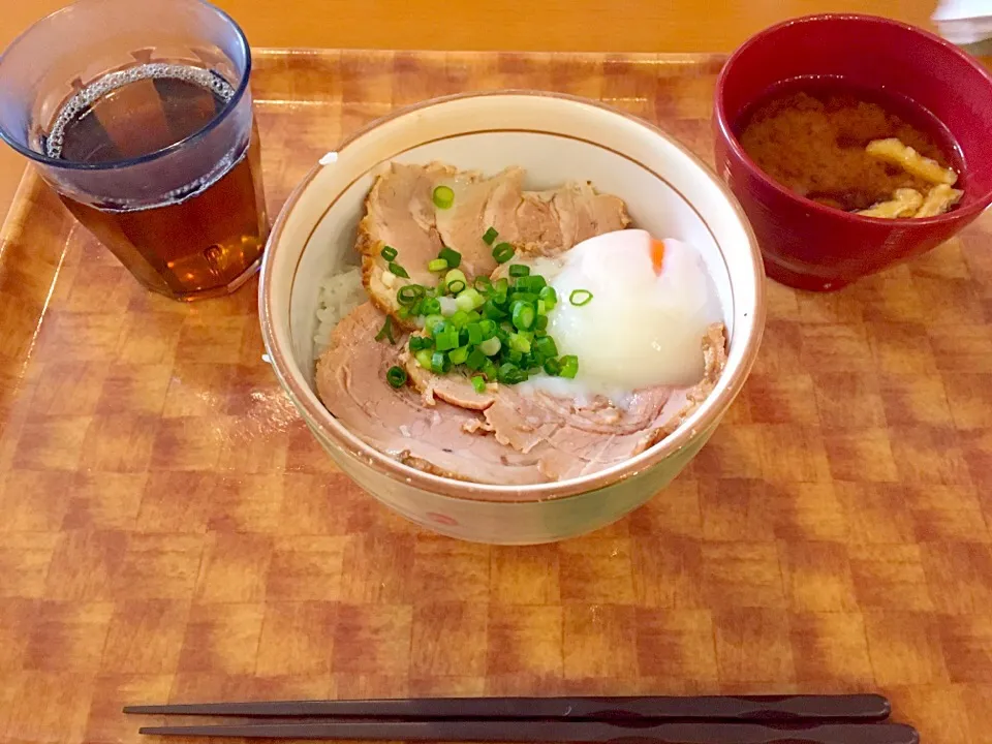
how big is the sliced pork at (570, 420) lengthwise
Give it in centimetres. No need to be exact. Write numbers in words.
nine centimetres

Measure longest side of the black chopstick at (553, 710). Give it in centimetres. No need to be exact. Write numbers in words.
twenty-two centimetres

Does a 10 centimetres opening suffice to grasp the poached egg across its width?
yes

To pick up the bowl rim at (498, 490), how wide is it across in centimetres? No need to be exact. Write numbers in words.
thirteen centimetres

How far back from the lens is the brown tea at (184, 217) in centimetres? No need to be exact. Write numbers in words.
thirty-nine centimetres

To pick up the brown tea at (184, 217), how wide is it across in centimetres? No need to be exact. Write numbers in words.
seven centimetres

